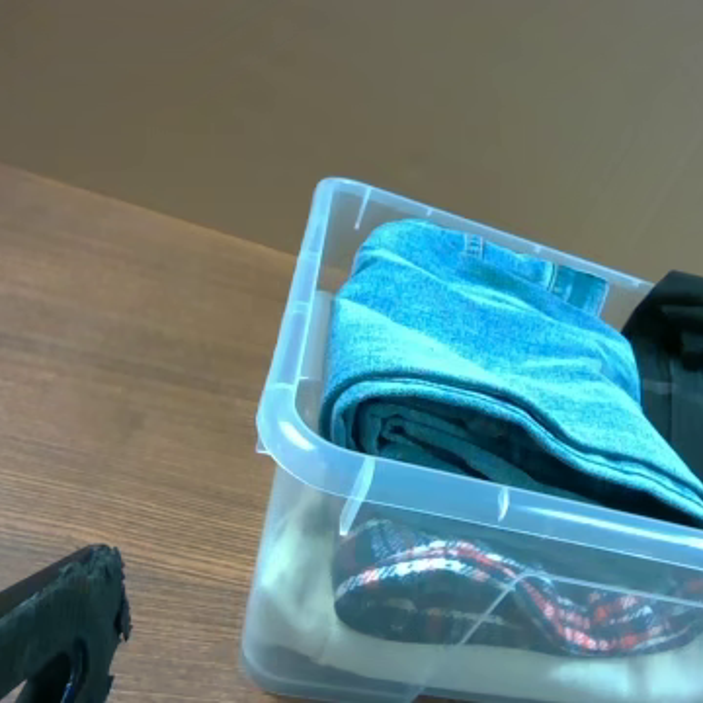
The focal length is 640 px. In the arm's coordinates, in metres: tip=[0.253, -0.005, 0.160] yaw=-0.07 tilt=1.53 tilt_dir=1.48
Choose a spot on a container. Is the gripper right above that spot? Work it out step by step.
Container: pixel (309, 661)
Spot straight below the gripper: below the picture
Offset right in the picture ≈ 0.005 m
Offset up in the picture ≈ 0.079 m
Picture right, in the arm's axes = (cos(yaw), sin(yaw)) = (cos(-0.07), sin(-0.07)) = (0.998, -0.070)
Picture up, in the arm's axes = (-sin(yaw), cos(yaw)) = (0.070, 0.998)
Move = offset right · picture right + offset up · picture up = 0.005 · (0.998, -0.070) + 0.079 · (0.070, 0.998) = (0.011, 0.078) m
New position = tip + move = (0.253, -0.005) + (0.011, 0.078) = (0.264, 0.073) m
Length of the move = √(0.011² + 0.078²) = 0.079 m
Lined up (within 0.02 m)? 0.079 ≥ 0.02, so no
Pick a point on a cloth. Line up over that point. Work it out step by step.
Cloth: pixel (483, 387)
Spot straight below the gripper: below the picture
Offset right in the picture ≈ 0.034 m
Offset up in the picture ≈ 0.133 m
Picture right, in the arm's axes = (cos(yaw), sin(yaw)) = (cos(-0.07), sin(-0.07)) = (0.998, -0.070)
Picture up, in the arm's axes = (-sin(yaw), cos(yaw)) = (0.070, 0.998)
Move = offset right · picture right + offset up · picture up = 0.034 · (0.998, -0.070) + 0.133 · (0.070, 0.998) = (0.043, 0.130) m
New position = tip + move = (0.253, -0.005) + (0.043, 0.130) = (0.296, 0.125) m
Length of the move = √(0.043² + 0.130²) = 0.137 m
Lined up before moving (within 0.02 m)? 0.137 ≥ 0.02, so no
